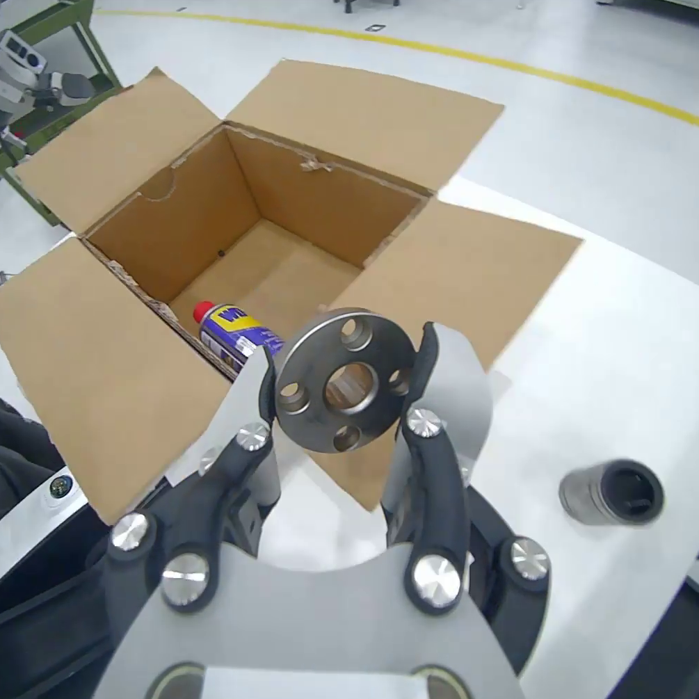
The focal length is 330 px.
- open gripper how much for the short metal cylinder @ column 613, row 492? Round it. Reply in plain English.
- The real width of the short metal cylinder @ column 613, row 492 is roughly 5 cm.
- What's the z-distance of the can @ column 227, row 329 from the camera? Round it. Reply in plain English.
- Seen from the camera, the can @ column 227, row 329 lies at a depth of 38 cm.
